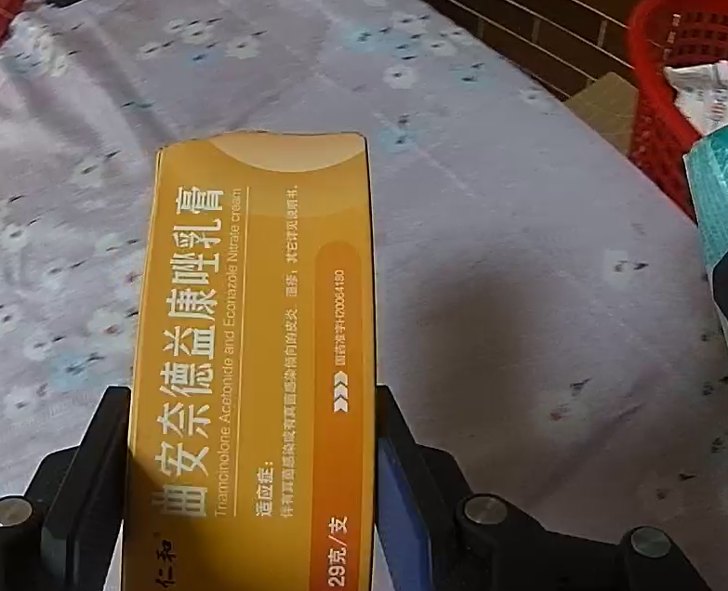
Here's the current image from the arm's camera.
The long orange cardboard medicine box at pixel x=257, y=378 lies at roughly 100 mm from the camera.
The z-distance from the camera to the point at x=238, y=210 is 109 mm.
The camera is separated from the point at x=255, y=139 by 114 mm.
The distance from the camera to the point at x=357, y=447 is 99 mm.
